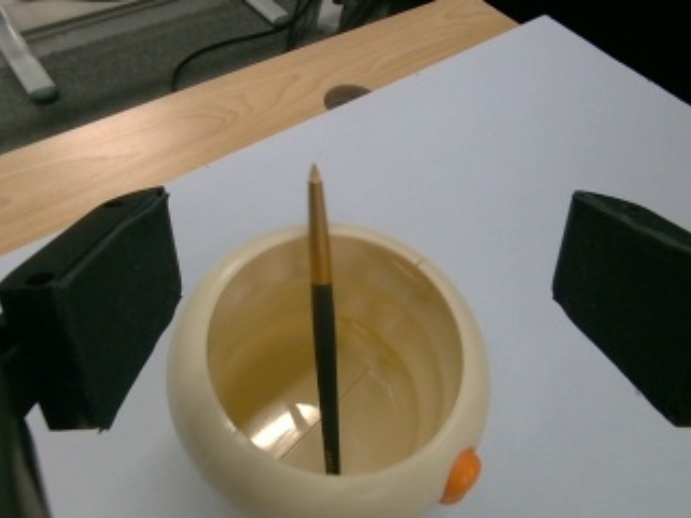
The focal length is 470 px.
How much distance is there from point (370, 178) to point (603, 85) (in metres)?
0.255

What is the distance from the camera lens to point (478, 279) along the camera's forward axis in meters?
0.284

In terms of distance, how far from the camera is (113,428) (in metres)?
0.211

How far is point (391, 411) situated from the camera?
22.6 centimetres

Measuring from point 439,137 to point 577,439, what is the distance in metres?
0.222

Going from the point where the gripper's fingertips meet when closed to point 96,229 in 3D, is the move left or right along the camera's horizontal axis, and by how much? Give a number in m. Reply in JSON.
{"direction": "left", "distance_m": 0.046}

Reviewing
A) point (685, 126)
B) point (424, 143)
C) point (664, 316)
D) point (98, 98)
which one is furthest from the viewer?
point (98, 98)

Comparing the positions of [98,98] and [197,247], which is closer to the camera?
[197,247]

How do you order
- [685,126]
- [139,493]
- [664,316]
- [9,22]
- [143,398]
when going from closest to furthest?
[664,316] < [139,493] < [143,398] < [685,126] < [9,22]

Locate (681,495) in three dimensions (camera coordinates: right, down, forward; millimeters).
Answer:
(164, 115, 228)

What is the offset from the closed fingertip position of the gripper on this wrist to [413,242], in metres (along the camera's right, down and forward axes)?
(0.039, -0.006, 0.187)

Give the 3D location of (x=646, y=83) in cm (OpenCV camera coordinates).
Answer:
(27.5, -16.1, 42.8)

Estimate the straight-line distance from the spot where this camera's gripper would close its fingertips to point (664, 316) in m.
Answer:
0.059

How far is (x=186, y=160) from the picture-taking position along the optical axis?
0.333m

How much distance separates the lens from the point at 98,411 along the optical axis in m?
0.072

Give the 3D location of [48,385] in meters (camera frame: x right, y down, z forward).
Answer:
(-0.044, 0.019, 0.069)

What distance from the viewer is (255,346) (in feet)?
0.635

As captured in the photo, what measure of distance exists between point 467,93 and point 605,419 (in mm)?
266

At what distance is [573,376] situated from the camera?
25.6 cm

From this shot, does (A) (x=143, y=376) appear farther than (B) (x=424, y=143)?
No

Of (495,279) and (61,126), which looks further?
(61,126)

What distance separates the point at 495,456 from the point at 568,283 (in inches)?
6.33

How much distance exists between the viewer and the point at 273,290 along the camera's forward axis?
0.174m

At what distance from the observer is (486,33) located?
1.591 ft

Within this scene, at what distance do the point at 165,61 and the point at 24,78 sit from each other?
1.246 ft

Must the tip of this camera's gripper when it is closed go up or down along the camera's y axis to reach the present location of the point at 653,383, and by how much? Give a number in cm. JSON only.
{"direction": "down", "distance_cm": 2.5}

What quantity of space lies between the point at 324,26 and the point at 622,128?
1384mm
